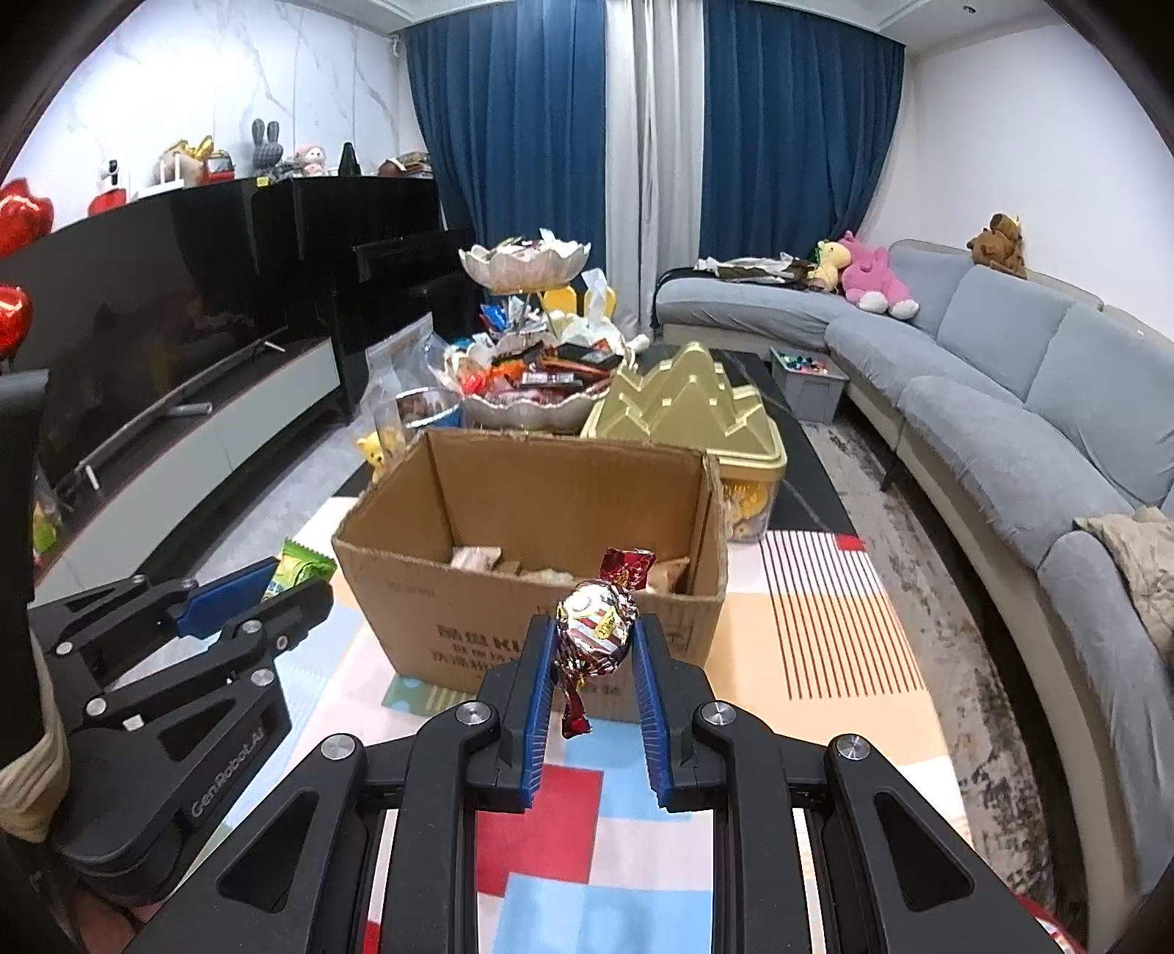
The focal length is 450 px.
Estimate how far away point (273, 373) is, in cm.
122.4
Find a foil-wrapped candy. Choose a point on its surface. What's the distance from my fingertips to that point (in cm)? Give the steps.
Where the fingertips would meet: at (597, 630), depth ~ 12.9 cm
Foil-wrapped candy: at (596, 617), depth ~ 11.8 cm
Forward = object depth - fingertip depth = 11.8 - 12.9 = -1.1 cm
Right of the fingertips ~ 0.0 cm
Down from the fingertips ~ -0.7 cm
Distance = sqrt(forward**2 + right**2 + down**2) = sqrt((-1.1)**2 + 0.0**2 + (-0.7)**2) = 1.3 cm
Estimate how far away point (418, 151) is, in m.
2.01
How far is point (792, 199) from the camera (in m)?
2.04
